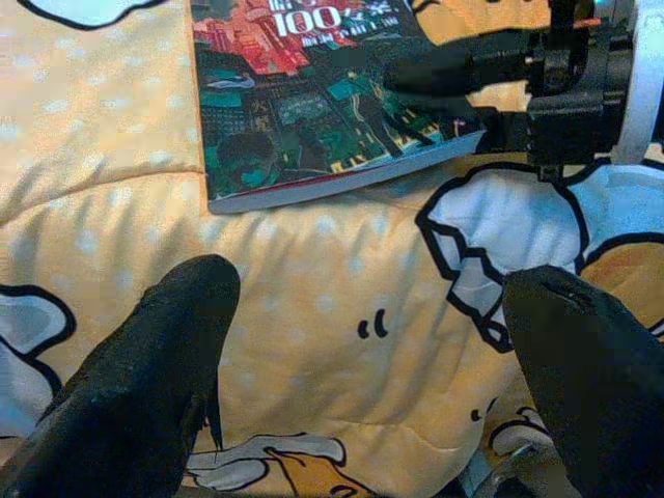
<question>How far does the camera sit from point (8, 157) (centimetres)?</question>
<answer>Maybe 20.6 centimetres.</answer>
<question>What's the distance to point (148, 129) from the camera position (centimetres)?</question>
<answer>22.7 centimetres.</answer>
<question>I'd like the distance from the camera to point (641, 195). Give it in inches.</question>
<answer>Somewhere near 10.1 inches.</answer>
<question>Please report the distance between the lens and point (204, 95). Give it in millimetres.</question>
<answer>About 243 millimetres from the camera.</answer>
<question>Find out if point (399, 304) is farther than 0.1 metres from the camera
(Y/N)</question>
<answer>Y</answer>
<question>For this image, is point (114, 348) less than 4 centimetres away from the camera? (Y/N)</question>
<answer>N</answer>
